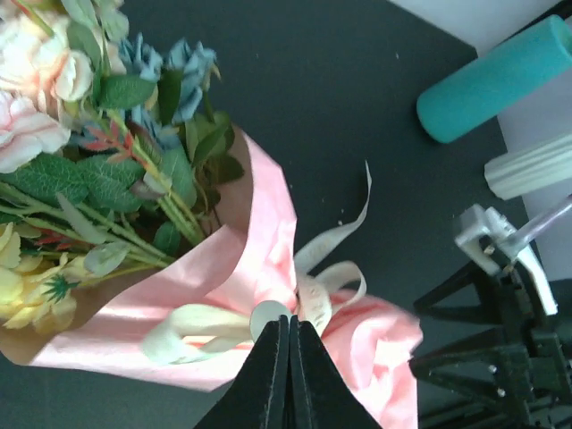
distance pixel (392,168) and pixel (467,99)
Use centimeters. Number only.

15.9

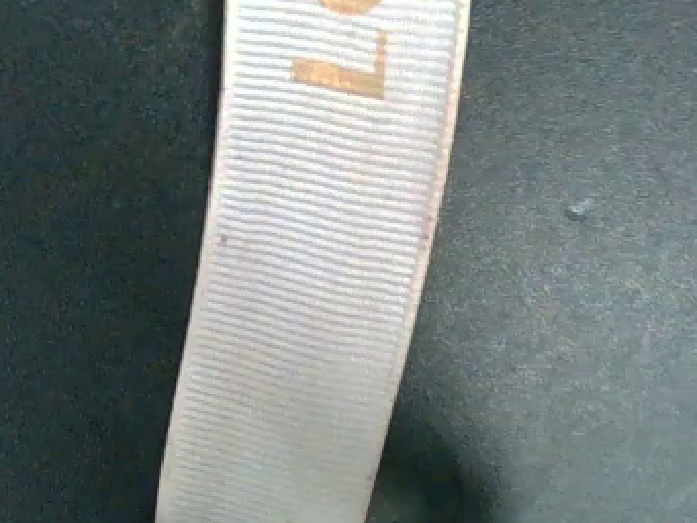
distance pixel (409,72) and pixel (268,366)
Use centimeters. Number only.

3.3

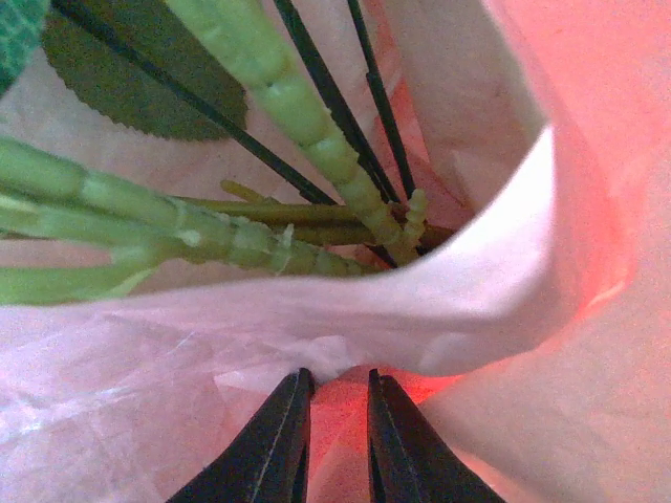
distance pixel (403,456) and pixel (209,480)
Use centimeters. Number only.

2.7

